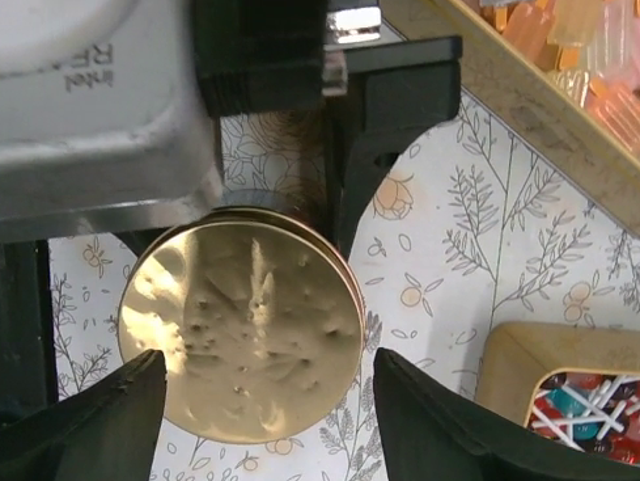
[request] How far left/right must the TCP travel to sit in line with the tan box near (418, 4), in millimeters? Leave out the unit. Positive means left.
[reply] -49
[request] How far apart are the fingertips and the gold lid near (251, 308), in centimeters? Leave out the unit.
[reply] 2.4
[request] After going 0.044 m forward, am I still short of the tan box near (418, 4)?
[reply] Yes
